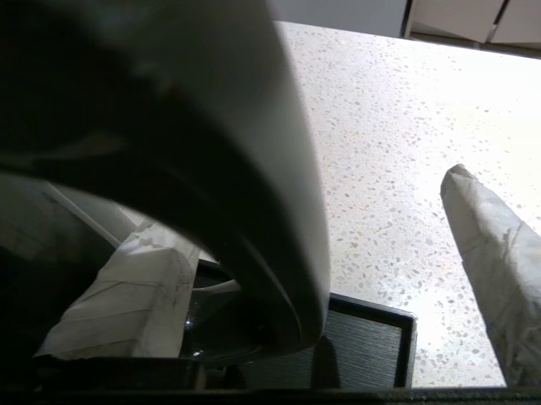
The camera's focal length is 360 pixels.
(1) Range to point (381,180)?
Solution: Its depth is about 263 mm.
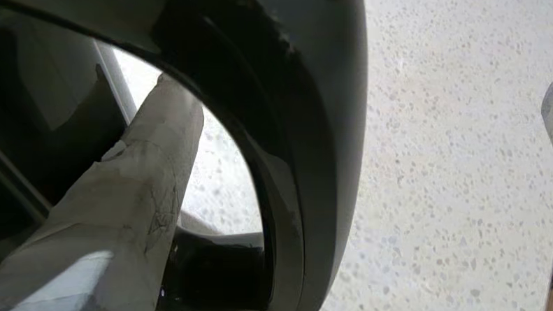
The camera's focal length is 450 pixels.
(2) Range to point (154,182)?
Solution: Its depth is about 93 mm.
